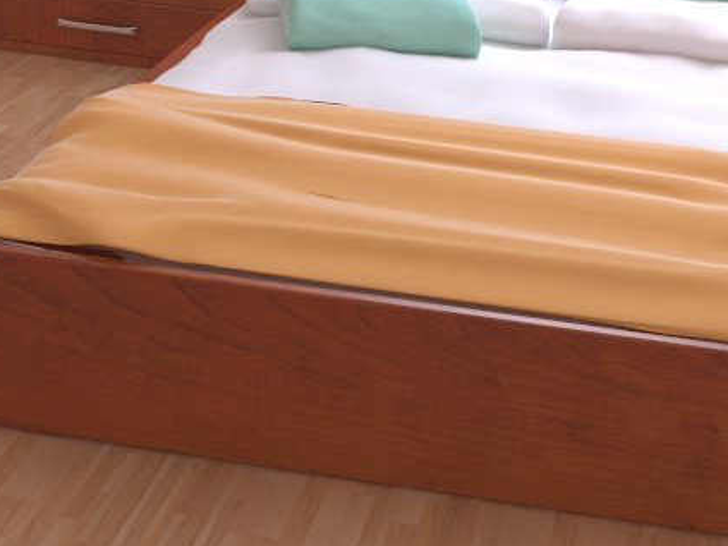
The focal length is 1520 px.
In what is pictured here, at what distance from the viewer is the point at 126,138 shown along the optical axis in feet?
8.46

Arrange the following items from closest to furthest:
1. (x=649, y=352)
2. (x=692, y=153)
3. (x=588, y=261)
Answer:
(x=649, y=352) < (x=588, y=261) < (x=692, y=153)

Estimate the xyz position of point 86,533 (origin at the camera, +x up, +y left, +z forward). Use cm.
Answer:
(-36, 38, 210)

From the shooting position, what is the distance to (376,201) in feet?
7.88

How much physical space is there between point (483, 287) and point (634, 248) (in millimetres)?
278

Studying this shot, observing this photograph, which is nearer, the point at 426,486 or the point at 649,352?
the point at 649,352

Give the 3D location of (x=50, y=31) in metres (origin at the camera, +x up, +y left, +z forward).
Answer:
(0.62, 0.81, 4.06)

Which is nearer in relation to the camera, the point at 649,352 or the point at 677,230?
the point at 649,352

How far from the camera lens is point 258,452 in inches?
89.1

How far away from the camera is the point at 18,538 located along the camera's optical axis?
2083 millimetres

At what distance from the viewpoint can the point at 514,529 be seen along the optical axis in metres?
2.15

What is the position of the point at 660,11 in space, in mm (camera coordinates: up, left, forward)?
(576, -652, 3338)

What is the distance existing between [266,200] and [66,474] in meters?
0.51

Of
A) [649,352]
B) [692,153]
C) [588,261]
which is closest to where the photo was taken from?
[649,352]

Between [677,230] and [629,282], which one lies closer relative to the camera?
[629,282]

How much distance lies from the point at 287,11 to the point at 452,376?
127 centimetres

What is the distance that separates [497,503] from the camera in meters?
2.21

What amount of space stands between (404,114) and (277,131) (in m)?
0.25

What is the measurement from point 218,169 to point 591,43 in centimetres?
114

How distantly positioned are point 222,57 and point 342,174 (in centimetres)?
71

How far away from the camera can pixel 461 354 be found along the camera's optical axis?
213cm

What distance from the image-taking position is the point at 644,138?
2.76 meters

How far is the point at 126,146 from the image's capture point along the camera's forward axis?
256 centimetres
